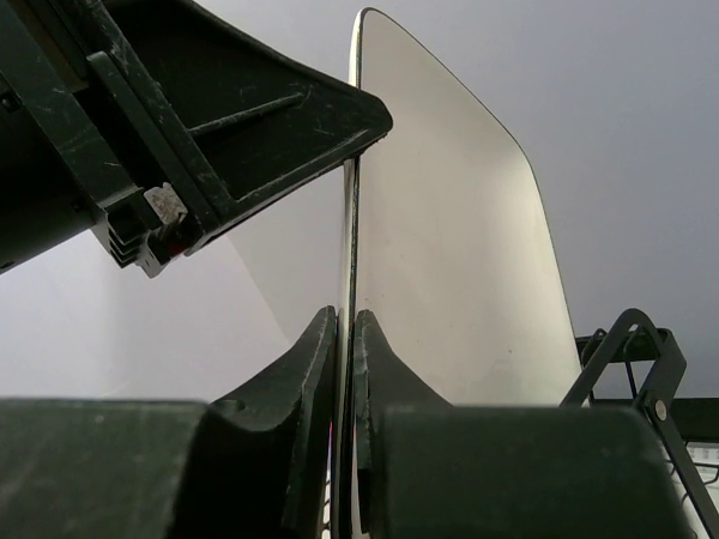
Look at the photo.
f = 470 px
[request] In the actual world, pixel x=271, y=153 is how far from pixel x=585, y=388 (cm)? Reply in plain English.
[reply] Close to 19.4 centimeters.
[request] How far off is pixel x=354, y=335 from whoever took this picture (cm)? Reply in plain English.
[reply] Around 12.7 centimeters.
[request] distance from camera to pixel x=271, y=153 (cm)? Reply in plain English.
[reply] I'd estimate 13.7 centimeters.
